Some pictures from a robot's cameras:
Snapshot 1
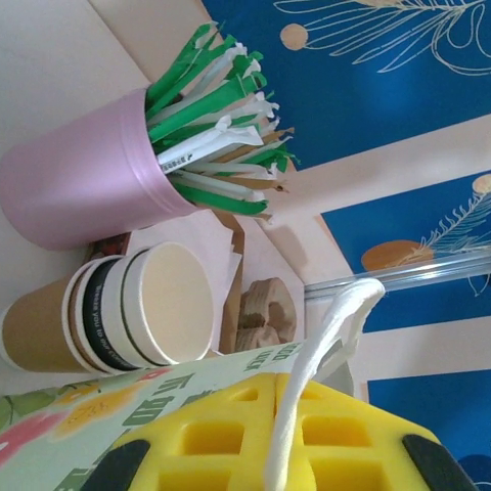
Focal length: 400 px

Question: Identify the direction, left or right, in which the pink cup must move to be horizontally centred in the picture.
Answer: right

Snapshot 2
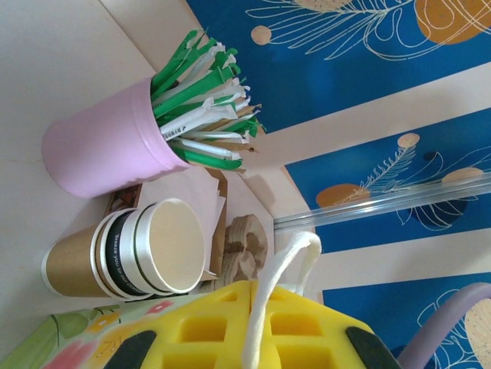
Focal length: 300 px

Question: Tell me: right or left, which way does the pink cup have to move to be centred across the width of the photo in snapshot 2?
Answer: right

